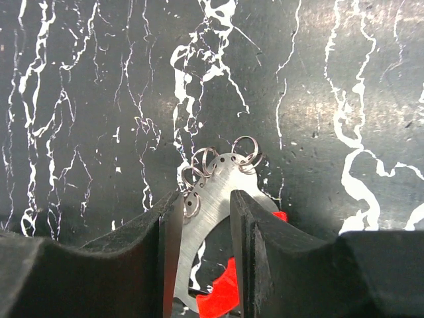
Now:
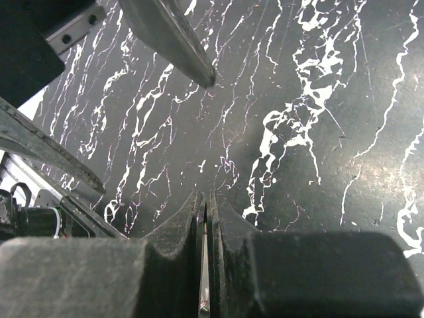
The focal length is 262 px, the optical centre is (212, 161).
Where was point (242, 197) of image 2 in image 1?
[171, 155]
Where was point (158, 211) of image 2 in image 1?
[84, 203]
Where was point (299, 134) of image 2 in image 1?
[213, 65]
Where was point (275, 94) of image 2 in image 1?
[175, 26]
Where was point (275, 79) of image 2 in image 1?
[170, 9]
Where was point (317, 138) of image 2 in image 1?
[233, 62]
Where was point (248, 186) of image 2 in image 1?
[174, 140]
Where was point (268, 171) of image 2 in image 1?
[191, 116]
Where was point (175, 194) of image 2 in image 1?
[97, 177]
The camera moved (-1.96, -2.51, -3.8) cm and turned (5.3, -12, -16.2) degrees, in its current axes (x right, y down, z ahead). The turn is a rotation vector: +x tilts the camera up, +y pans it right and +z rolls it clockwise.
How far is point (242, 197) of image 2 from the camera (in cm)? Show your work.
Match in image 1: (171, 155)
Lens distortion: small
Without the rotation = (171, 155) rotated by (-5.3, 12, 16.2) degrees = (225, 176)
Disparity in y = 176 − 197 = -21 px
Pixels from centre = 176 − 161 = 15 px
Depth = (focal length × move down − pixels from centre × move ahead) / disparity = (262 × (-2.51) − 15 × (-3.8)) / (-21) = (-657.62 − (-57)) / (-21) = -600.62 / (-21) = 28.6 cm
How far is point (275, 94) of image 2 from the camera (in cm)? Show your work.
Match in image 1: (175, 26)
Lens distortion: small
Without the rotation = (175, 26) rotated by (-5.3, 12, 16.2) degrees = (264, 57)
Disparity in y = 57 − 94 = -37 px
Pixels from centre = 57 − 161 = -104 px
Depth = (focal length × move down − pixels from centre × move ahead) / disparity = (262 × (-2.51) − (-104) × (-3.8)) / (-37) = (-657.62 − 395.2) / (-37) = -1052.82 / (-37) = 28.5 cm
